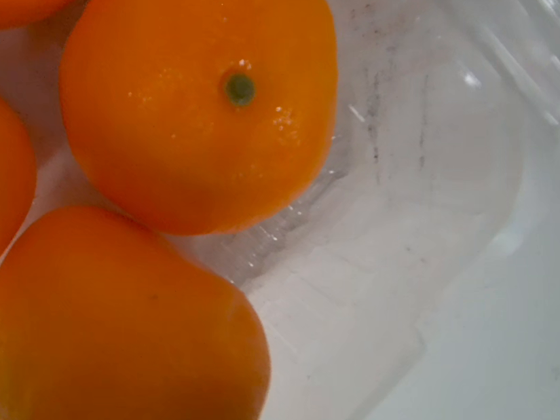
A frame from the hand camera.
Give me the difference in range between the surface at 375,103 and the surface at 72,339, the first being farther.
3.8 inches, approximately.

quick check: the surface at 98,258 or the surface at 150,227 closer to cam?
The surface at 98,258 is closest.

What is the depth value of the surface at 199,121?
The camera is 4.0 inches from the surface at 199,121.

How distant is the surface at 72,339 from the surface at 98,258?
Roughly 0.7 inches in a straight line.

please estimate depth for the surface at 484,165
Maybe 7.9 inches.

